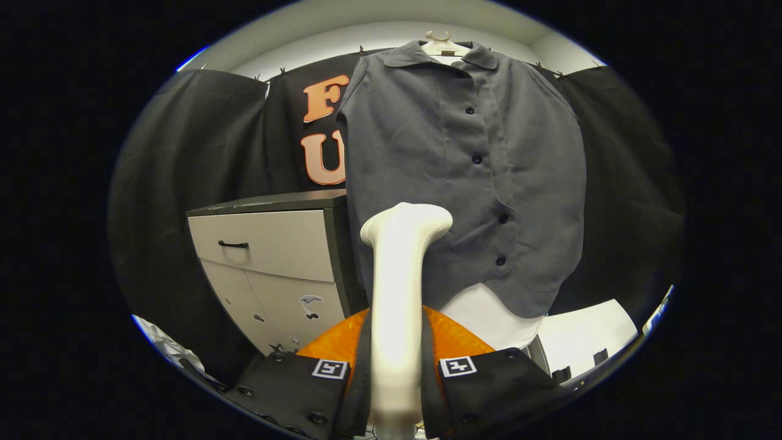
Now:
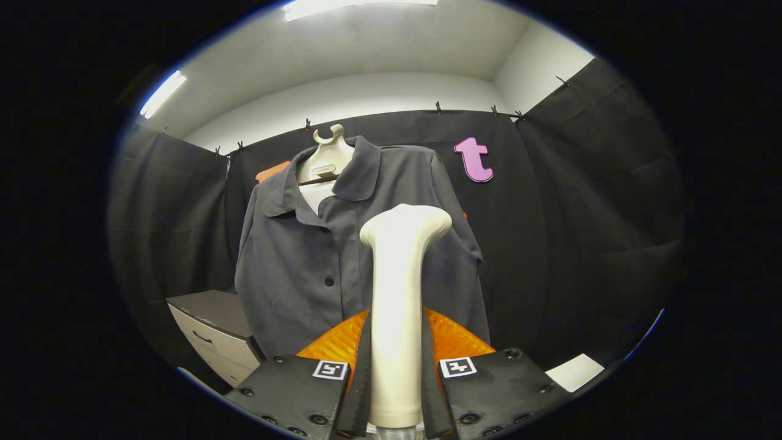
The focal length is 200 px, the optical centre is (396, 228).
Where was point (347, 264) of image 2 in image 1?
[486, 101]
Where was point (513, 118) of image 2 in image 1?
[556, 75]
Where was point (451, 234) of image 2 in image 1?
[556, 102]
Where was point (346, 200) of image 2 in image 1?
[476, 65]
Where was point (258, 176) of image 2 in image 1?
[306, 89]
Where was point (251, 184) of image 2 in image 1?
[297, 99]
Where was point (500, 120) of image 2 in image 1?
[545, 73]
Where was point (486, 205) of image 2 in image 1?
hidden
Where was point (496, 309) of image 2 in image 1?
hidden
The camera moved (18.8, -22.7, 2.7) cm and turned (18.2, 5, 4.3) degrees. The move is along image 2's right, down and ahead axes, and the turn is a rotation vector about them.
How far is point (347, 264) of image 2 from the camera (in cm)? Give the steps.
Same point in image 1: (486, 101)
Lens distortion: too large to triangulate
Depth by eye ≈ 30.1 cm
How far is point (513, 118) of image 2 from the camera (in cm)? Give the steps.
Same point in image 1: (556, 75)
Lens distortion: too large to triangulate
Depth by eye ≈ 103.1 cm
